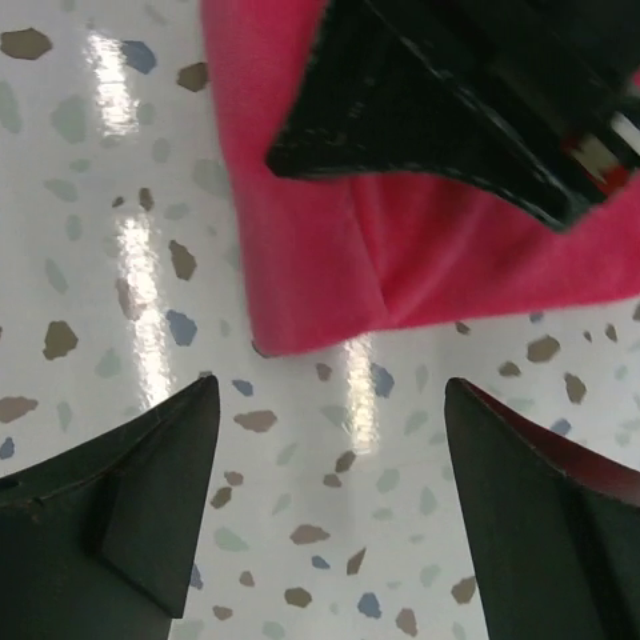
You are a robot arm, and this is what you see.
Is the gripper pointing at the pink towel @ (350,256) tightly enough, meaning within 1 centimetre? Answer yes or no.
no

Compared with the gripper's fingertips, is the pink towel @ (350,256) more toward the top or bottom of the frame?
top

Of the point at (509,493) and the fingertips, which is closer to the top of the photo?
the fingertips

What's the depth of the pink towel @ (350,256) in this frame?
around 21.8 centimetres

